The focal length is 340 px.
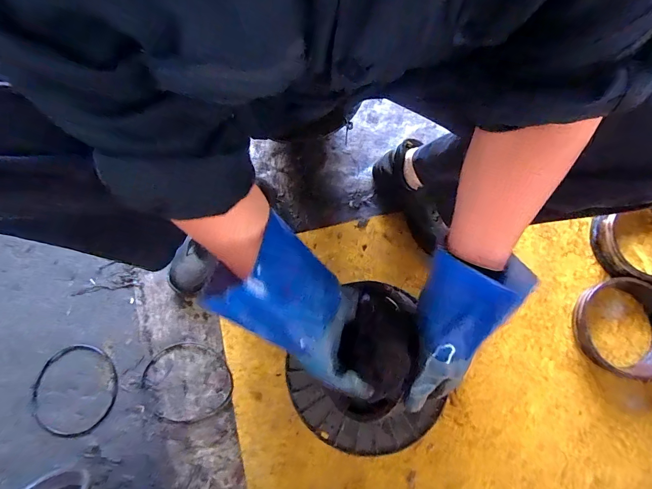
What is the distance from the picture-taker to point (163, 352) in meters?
0.63

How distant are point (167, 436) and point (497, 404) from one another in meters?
0.58

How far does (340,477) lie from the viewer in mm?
578

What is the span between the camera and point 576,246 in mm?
648

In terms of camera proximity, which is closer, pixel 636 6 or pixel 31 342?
pixel 636 6

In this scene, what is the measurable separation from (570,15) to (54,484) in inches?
34.01

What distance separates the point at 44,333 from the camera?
2.085 ft

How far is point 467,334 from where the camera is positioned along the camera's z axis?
1.070 feet

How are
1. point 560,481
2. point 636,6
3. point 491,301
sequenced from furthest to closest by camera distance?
1. point 560,481
2. point 491,301
3. point 636,6

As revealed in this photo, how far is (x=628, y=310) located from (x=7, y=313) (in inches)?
44.47

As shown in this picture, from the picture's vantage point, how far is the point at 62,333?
25.14 inches

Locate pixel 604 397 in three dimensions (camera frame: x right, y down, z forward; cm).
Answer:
(47.2, 25.9, 58.1)

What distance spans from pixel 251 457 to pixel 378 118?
687mm

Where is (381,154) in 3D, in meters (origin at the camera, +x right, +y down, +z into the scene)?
(0.115, -0.186, 0.706)

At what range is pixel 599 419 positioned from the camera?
578 millimetres

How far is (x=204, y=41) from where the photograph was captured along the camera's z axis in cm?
18.1

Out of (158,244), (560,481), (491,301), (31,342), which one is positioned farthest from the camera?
(31,342)

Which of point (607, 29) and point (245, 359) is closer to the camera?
point (607, 29)

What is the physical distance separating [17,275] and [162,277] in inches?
10.66

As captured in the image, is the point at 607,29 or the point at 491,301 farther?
the point at 491,301

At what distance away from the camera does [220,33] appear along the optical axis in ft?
0.59

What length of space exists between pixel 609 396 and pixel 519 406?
0.15 meters

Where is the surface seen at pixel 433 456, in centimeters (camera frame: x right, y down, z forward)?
(18.1, 35.9, 58.1)
